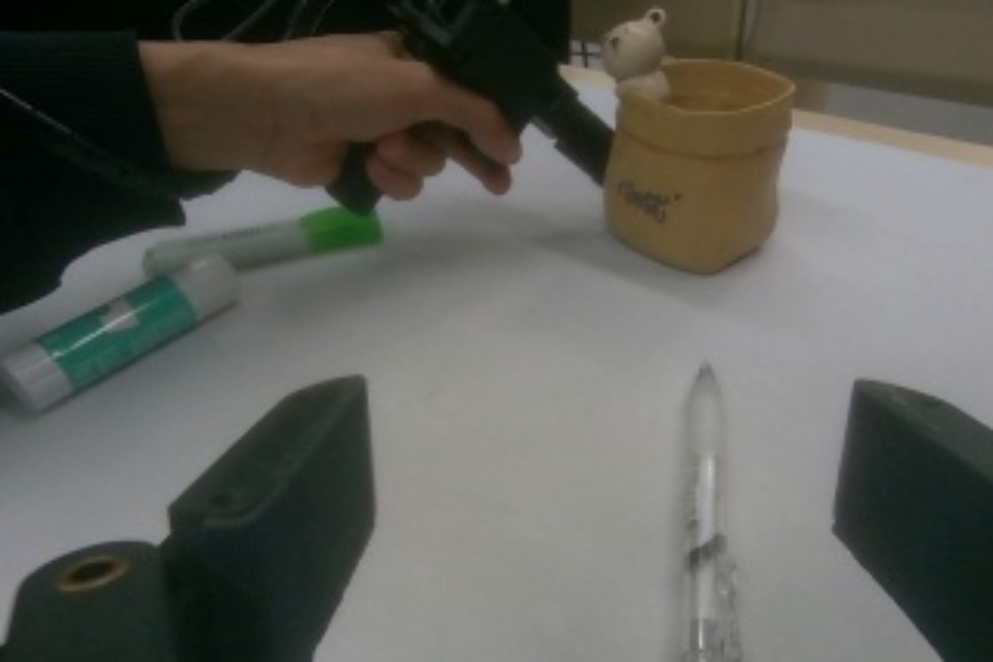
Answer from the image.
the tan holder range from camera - 0.293 m
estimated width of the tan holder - 0.076 m
